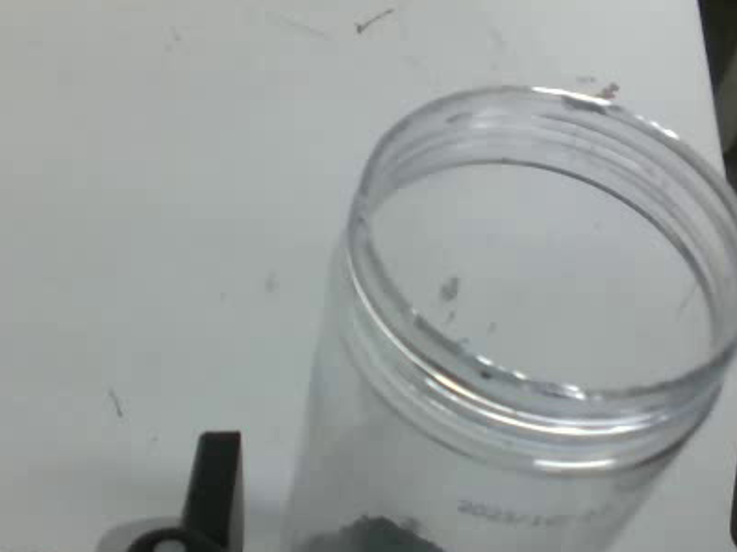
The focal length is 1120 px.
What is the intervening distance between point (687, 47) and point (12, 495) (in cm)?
33.5

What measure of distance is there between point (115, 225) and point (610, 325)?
0.237 metres

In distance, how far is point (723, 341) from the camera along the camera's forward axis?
166 mm

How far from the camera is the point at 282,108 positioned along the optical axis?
434mm

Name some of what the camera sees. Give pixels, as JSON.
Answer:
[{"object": "jar", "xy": [530, 376]}]

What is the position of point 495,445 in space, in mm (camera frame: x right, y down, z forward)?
(18, 24, 158)

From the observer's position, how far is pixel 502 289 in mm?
191

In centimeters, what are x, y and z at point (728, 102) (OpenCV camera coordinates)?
(37.1, -17.8, 119.8)

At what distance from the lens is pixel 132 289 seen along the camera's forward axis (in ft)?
1.214

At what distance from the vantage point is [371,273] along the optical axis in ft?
0.517

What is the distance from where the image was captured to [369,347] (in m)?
0.161

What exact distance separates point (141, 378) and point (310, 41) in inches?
6.95

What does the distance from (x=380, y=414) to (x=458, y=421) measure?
0.014 m

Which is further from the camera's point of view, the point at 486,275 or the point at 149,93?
the point at 149,93

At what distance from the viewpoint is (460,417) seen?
15.6 centimetres

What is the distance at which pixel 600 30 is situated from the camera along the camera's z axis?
49.1cm

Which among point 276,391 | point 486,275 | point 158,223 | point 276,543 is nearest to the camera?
point 486,275

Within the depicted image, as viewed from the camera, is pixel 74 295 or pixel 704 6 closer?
pixel 74 295
